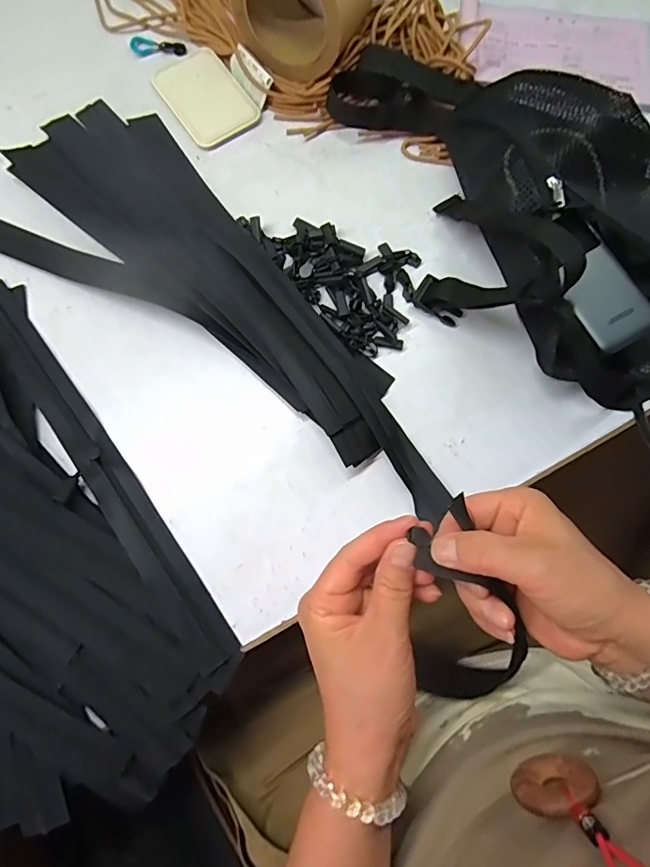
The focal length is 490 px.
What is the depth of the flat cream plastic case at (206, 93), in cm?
46.4
